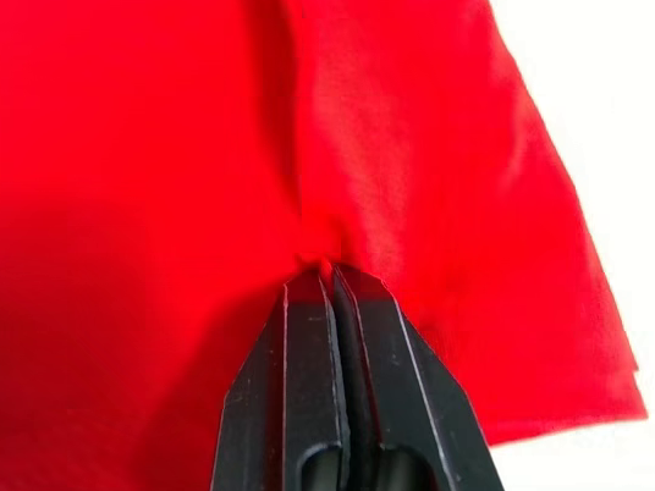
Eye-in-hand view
[INFO] camera-to-spot at pixel (461, 69) distance: 11.0cm.
[INFO] depth at the spot at pixel (518, 271): 10.0cm.
[INFO] depth to the spot at pixel (561, 417): 9.1cm.
[INFO] the spot at pixel (215, 33) camera distance: 10.2cm.
